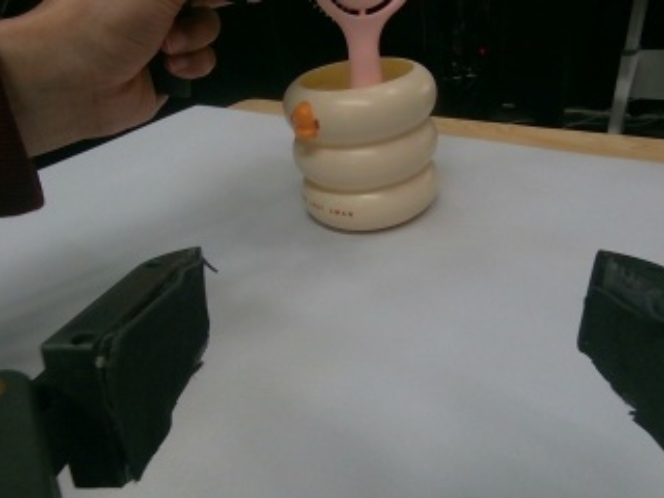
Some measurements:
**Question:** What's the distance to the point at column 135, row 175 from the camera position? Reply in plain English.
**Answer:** The distance between the lens and the point at column 135, row 175 is 18.9 inches.

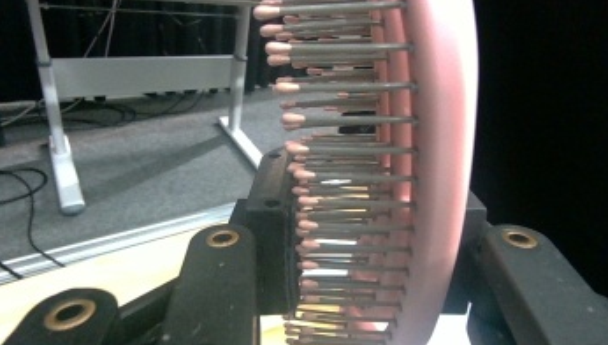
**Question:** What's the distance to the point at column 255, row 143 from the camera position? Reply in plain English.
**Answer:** The distance between the lens and the point at column 255, row 143 is 74.3 inches.

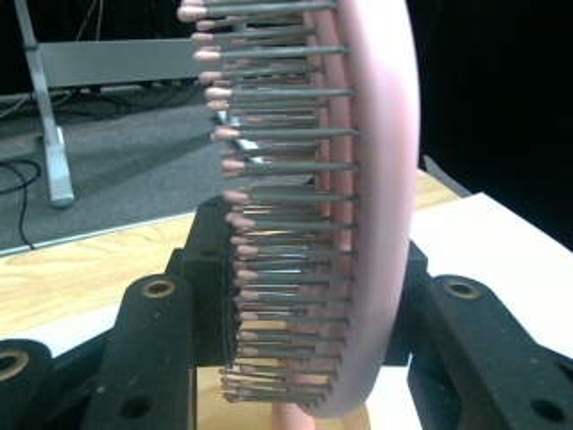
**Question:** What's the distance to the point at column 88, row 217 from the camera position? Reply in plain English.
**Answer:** The distance between the lens and the point at column 88, row 217 is 46.8 inches.

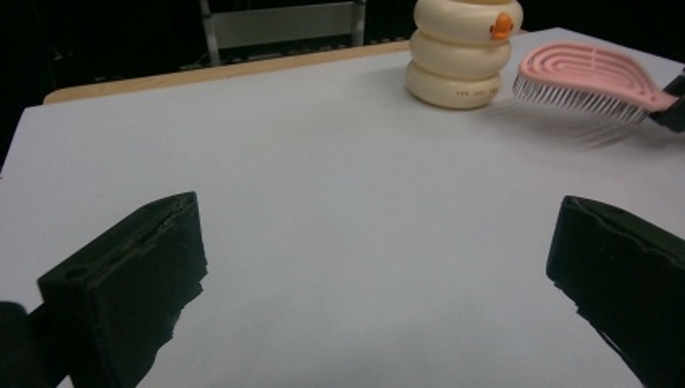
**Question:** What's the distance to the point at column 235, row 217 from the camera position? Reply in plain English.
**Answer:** The distance between the lens and the point at column 235, row 217 is 9.3 inches.

